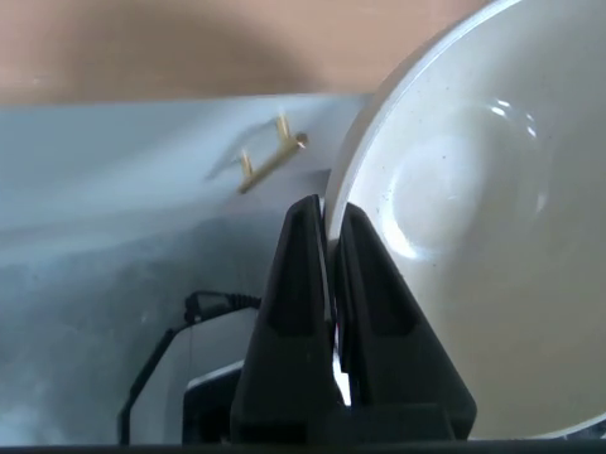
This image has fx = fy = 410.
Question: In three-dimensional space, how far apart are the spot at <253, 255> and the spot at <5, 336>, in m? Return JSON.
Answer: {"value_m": 0.515}

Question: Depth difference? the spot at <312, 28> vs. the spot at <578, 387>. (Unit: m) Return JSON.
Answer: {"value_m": 0.068}

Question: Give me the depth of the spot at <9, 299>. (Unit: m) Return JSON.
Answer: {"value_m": 0.755}

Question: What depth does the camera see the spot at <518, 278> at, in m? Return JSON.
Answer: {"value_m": 0.165}

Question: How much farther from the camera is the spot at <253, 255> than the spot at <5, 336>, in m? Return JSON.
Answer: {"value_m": 0.238}

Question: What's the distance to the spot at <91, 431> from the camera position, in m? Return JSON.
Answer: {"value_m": 0.804}

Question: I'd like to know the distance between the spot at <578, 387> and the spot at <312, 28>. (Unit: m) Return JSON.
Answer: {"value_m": 0.197}

